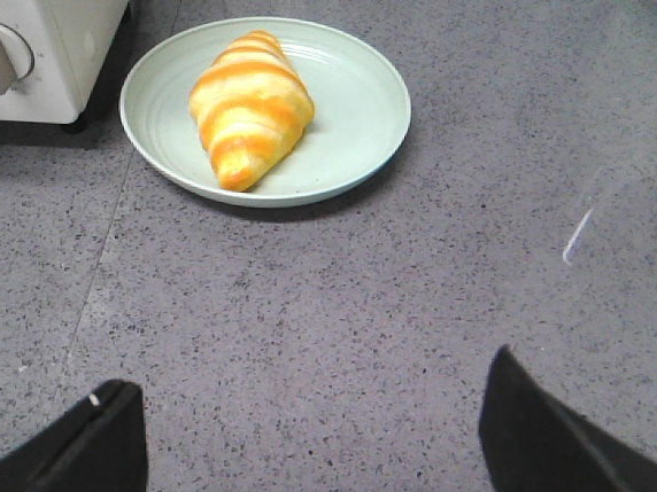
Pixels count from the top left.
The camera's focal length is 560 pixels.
### Which direction and how far sideways to align the fingertips with the plate near x=360, y=94 in cm? Use signs: + is right.
4.0

### What lateral offset do the fingertips have to make up to be aligned with the bread near x=252, y=108 in cm? Count right as positive.
-3.4

### Is the bread near x=252, y=108 still farther away than 20 centimeters along the line the tool tip is pointing? (Y/N)
Y

### Is the gripper going to be short of the plate near x=360, y=94 even after moving 22 centimeters in the direction it points? (Y/N)
Y

